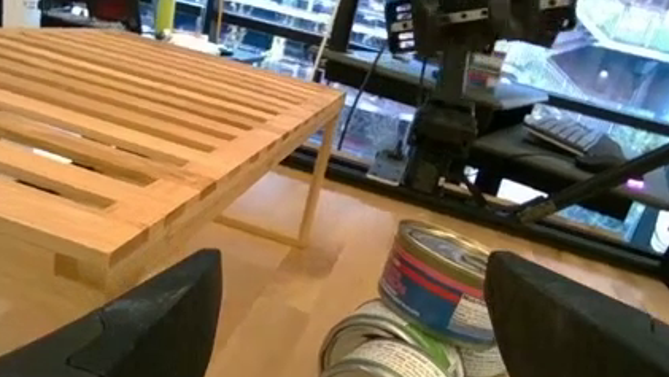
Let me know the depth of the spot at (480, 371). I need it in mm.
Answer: 325mm
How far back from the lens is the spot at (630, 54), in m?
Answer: 3.260m
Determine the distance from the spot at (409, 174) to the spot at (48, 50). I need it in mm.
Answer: 535mm
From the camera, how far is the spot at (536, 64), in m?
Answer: 3.407m
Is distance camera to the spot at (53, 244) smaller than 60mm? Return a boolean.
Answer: False
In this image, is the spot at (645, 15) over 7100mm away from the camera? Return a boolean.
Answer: False
